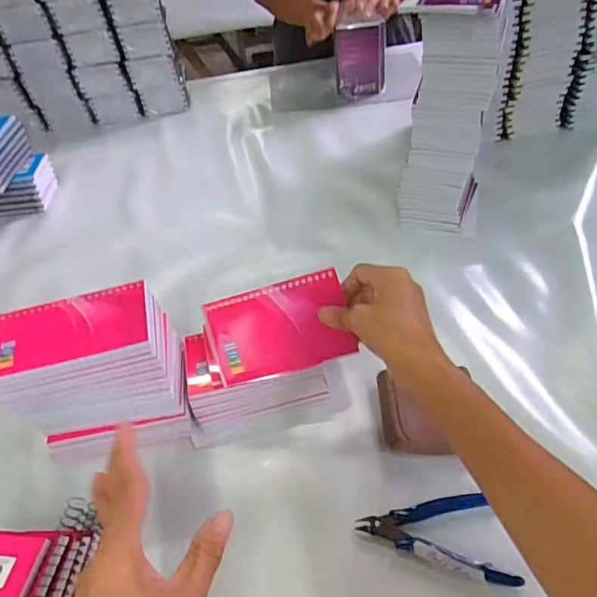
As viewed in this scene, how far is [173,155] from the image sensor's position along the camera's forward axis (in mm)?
1002

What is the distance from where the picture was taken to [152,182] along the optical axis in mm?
922

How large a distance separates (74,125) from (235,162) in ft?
1.309

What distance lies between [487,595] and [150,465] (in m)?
0.302

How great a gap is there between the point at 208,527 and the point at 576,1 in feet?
2.793

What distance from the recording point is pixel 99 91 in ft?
3.523

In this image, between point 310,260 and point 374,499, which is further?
point 310,260

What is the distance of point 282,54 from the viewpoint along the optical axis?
1335 millimetres

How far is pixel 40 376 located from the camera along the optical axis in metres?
0.428

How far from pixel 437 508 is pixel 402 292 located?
0.610 feet

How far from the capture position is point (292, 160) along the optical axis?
0.935m

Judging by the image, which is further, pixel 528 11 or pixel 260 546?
pixel 528 11

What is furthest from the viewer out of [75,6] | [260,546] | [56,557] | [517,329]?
[75,6]

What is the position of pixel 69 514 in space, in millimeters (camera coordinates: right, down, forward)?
(-164, 155, 379)

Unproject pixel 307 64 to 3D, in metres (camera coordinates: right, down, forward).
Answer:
(0.022, -0.535, 1.209)

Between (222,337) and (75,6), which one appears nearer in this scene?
(222,337)

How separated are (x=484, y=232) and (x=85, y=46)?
32.76 inches

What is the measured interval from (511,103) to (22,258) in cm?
79.1

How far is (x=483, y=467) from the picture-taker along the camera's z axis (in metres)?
0.358

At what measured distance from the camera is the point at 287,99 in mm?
1133

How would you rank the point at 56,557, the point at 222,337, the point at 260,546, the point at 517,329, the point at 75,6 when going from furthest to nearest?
1. the point at 75,6
2. the point at 517,329
3. the point at 222,337
4. the point at 260,546
5. the point at 56,557

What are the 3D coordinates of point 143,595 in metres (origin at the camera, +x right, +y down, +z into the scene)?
(-0.076, 0.145, 0.258)

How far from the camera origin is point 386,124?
973 mm
